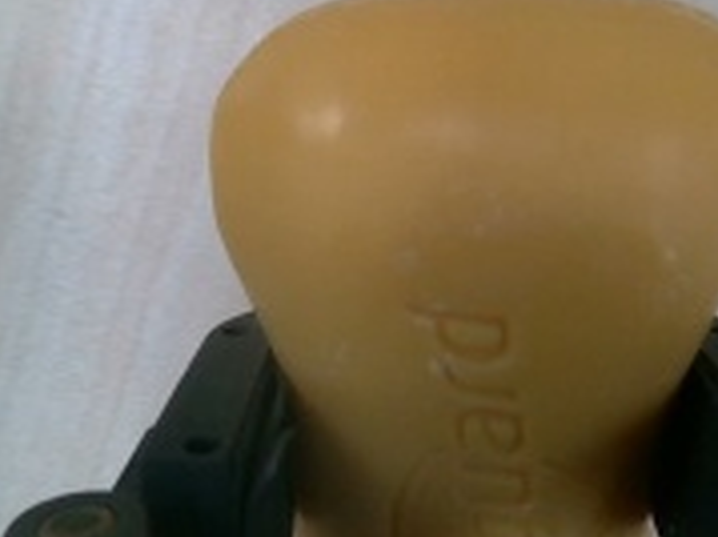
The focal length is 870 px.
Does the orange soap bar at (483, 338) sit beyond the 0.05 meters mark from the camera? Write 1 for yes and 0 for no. 1
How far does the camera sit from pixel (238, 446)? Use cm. 7.4 centimeters
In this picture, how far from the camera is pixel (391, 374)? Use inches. 3.1 inches
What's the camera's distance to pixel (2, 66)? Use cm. 13.9 centimeters
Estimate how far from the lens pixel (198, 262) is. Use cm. 14.4 centimeters
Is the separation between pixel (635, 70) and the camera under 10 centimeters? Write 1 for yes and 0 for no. 1
